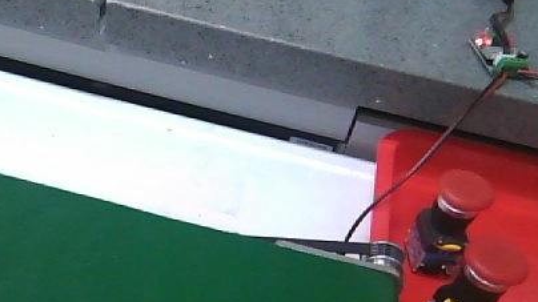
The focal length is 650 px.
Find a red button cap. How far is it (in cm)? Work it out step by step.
Location: (498, 264)
Edges: (466, 262), (526, 262)
Size in the image = 526 - 466 = 60 px
Actual size ≈ 3.5 cm
Depth = focal length * actual size / size in the image = 650 * 3.5 / 60 = 37.9 cm
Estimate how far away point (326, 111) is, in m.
0.549
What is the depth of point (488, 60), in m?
0.505
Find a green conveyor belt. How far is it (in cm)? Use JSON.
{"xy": [13, 292], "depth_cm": 35.3}
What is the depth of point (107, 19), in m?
0.529
